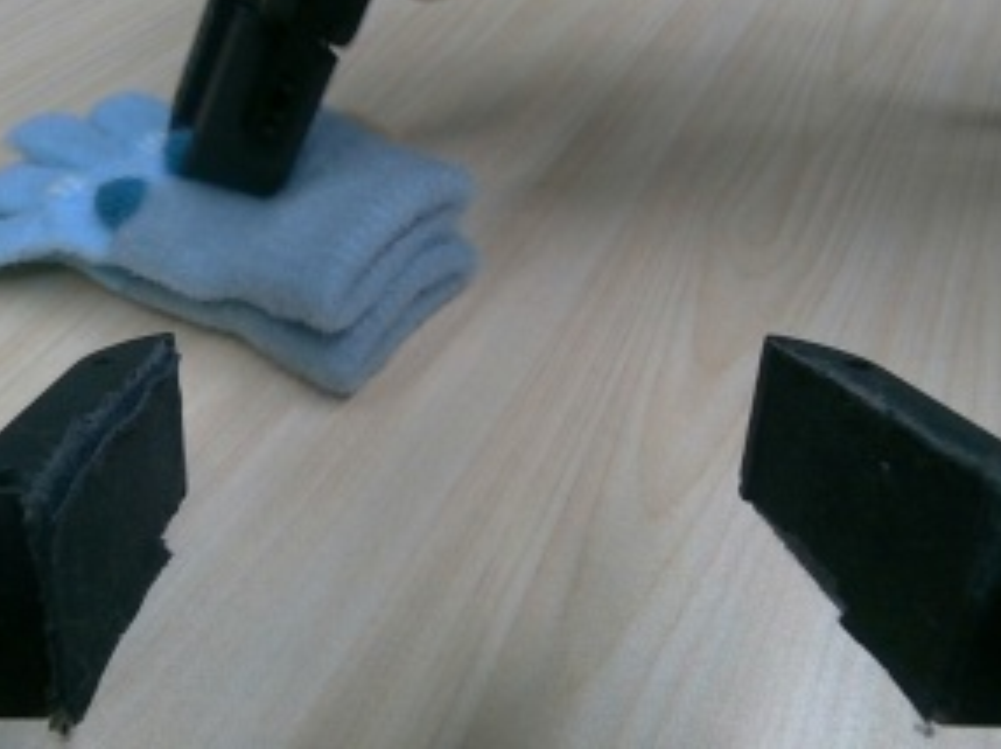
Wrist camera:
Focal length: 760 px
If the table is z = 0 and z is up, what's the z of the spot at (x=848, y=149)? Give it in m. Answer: About 0.000 m
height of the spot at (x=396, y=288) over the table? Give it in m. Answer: About 0.017 m
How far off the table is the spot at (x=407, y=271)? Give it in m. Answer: About 0.017 m
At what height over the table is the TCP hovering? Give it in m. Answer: About 0.054 m
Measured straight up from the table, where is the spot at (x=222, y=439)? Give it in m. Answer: About 0.000 m
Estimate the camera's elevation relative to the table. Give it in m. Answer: About 0.145 m
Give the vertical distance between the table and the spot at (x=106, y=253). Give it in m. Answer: About 0.019 m
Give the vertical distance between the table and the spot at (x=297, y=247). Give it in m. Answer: About 0.029 m
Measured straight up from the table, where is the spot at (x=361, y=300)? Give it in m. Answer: About 0.021 m
